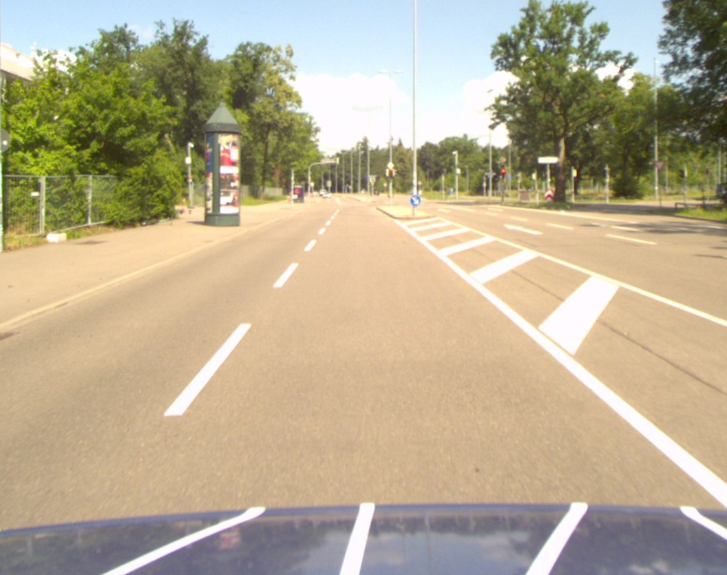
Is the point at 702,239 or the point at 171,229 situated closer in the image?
the point at 702,239

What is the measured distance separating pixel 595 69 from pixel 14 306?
52.0 metres

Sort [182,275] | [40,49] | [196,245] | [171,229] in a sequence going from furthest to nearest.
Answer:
1. [40,49]
2. [171,229]
3. [196,245]
4. [182,275]

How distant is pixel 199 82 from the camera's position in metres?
64.6

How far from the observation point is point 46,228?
1918 centimetres

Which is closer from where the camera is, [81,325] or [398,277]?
[81,325]

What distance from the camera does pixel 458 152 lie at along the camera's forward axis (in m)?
77.1

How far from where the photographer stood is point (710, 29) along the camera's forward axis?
3386 cm

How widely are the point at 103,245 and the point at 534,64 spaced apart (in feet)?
123

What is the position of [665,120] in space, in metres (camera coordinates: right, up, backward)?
(19.23, 10.68, -38.64)

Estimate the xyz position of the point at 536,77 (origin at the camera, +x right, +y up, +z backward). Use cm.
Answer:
(1301, 1581, -4528)

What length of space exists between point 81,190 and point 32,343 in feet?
50.8

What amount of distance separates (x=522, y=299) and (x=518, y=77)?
40763mm

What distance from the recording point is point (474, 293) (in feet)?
33.0

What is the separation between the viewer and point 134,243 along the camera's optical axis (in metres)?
19.9

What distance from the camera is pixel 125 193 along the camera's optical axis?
81.7 ft

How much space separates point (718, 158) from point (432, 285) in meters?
41.1

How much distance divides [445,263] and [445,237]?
684 centimetres

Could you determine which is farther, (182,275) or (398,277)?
(182,275)

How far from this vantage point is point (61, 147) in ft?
71.5

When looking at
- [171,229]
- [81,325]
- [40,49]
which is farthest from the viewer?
[40,49]

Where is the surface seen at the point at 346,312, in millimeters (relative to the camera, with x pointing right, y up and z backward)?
(-237, -303, -8581)

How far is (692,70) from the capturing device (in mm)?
38683
